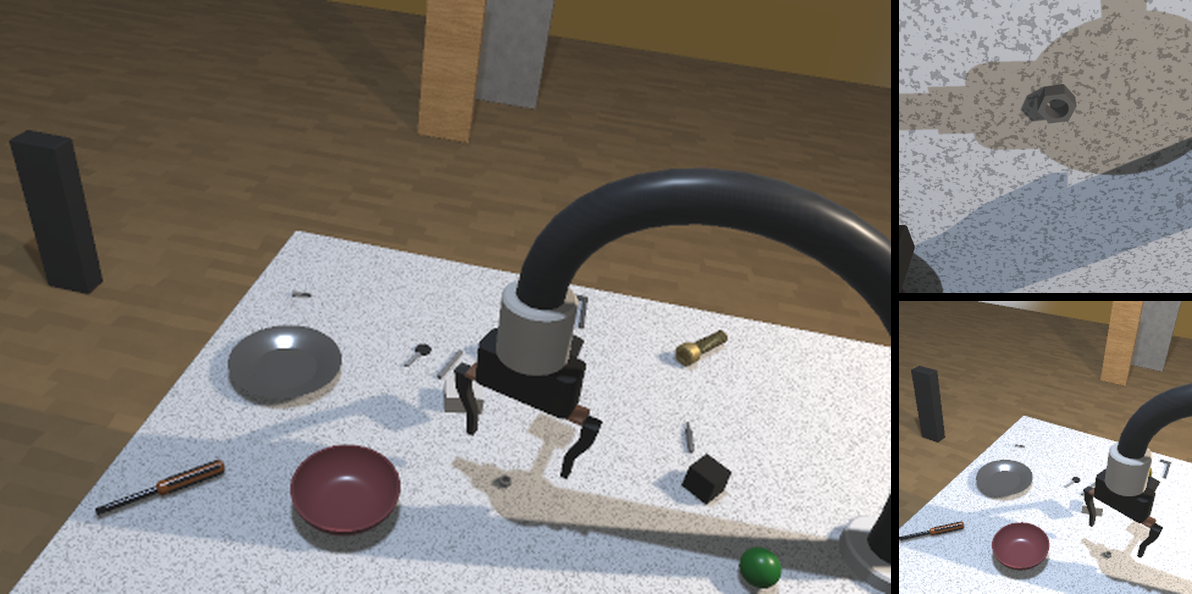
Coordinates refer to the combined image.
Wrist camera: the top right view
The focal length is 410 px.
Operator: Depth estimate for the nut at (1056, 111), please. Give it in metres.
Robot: It's roughly 0.16 m from the lens.
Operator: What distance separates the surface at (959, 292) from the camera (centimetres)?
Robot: 25 cm or so.
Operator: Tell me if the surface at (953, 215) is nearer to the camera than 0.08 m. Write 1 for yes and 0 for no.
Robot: 0
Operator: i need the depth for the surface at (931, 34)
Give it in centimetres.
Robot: The depth is 14 cm.
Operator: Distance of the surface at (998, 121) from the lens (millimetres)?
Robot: Estimated at 164 mm.
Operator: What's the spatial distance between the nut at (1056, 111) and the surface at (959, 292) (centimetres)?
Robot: I'd say 15 cm.
